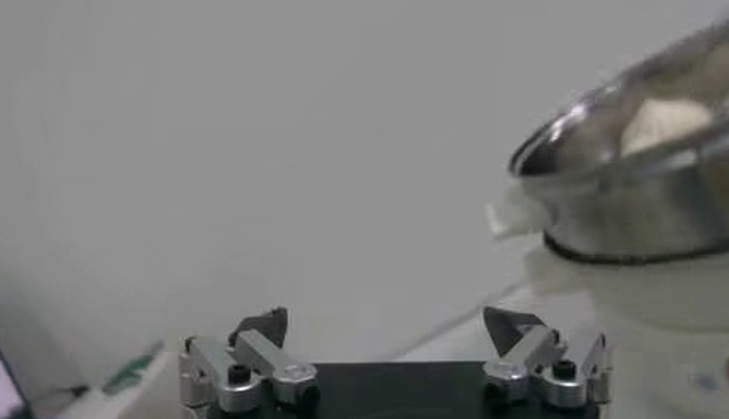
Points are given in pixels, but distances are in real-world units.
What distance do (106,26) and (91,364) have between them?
51.4 centimetres

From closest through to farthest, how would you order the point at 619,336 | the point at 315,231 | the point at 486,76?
the point at 619,336
the point at 486,76
the point at 315,231

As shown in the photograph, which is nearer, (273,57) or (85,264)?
(273,57)

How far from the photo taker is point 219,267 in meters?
0.733

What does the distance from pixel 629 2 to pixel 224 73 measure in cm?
55.4

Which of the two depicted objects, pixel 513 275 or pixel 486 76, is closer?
pixel 486 76

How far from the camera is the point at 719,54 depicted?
438 mm

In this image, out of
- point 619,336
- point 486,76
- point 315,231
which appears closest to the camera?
point 619,336

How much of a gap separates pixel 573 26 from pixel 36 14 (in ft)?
2.424

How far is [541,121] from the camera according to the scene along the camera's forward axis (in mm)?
675

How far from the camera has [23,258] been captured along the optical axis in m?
0.741

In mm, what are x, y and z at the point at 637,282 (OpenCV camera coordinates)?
(179, 48, 321)

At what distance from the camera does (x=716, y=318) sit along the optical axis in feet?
0.972

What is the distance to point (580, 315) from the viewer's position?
56.9cm

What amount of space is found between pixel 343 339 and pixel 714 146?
585 mm

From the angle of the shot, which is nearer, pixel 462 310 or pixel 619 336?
pixel 619 336

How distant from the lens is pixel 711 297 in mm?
291

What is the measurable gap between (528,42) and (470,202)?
0.229 meters

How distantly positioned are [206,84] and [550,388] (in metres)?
0.643

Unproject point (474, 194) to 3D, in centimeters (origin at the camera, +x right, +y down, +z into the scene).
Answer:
(15.7, -2.1, 69.8)

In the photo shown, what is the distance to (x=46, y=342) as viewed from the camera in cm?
76.5

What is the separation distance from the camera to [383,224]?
71.1 centimetres

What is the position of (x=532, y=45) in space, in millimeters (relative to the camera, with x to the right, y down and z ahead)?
(227, -221, 655)
